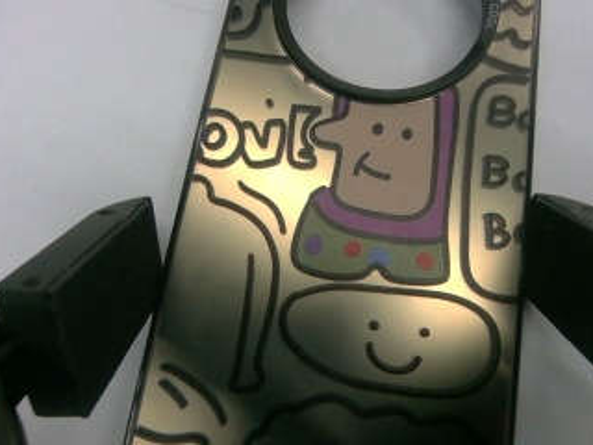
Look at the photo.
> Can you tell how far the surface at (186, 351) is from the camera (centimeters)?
The camera is 8.3 cm from the surface at (186, 351).
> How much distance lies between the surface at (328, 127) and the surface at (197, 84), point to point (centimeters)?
They're about 4.2 cm apart.
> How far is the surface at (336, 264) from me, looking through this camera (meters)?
The camera is 0.088 m from the surface at (336, 264).
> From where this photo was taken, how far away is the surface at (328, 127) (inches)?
Roughly 3.8 in from the viewpoint.
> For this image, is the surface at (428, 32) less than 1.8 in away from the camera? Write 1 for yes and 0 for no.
0
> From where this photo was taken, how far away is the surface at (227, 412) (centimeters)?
The depth is 8.2 cm.
